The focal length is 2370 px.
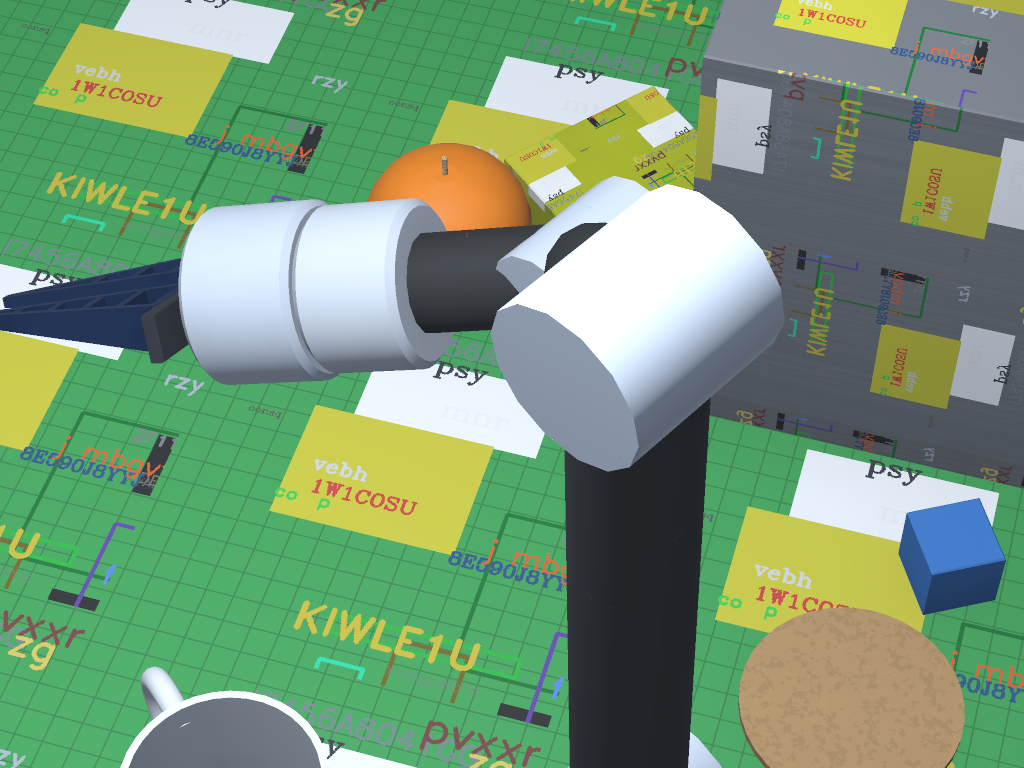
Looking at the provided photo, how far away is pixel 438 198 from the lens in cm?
107.4

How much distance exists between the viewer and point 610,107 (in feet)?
3.823

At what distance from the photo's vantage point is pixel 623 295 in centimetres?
59.4

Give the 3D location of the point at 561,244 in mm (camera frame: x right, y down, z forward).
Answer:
(17, -49, 837)

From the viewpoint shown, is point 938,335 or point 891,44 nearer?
point 891,44

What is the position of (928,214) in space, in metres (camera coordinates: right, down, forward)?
(0.165, -0.067, 0.941)

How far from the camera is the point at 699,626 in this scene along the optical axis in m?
1.017

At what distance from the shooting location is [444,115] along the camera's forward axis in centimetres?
120.5

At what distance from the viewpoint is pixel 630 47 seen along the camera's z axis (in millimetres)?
1233

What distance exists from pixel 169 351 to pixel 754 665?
0.279m

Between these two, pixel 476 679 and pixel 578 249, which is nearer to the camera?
pixel 578 249

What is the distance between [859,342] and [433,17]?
34.9 cm

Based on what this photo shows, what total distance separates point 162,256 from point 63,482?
0.138m

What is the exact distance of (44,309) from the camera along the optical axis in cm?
98.8

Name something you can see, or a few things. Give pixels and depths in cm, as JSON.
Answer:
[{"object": "block", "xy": [951, 556], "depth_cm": 99.8}]

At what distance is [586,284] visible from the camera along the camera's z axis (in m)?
0.596

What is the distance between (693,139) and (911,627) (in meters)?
0.276
